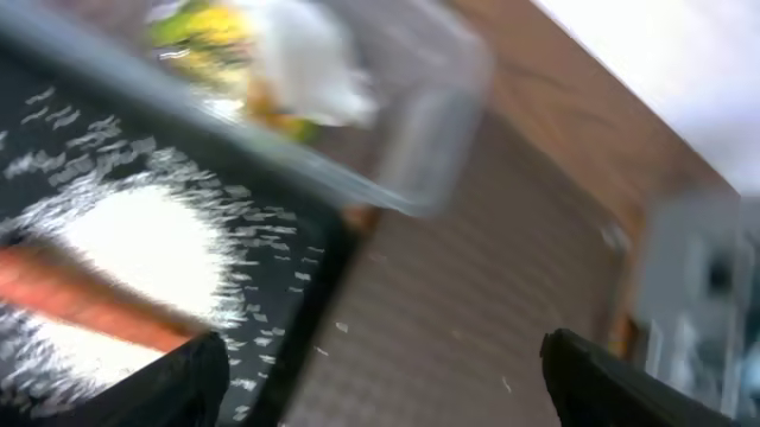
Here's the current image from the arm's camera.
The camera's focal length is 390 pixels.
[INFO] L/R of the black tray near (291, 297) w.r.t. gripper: left
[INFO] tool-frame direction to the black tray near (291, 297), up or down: down
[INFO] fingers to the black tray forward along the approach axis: 15.4 centimetres
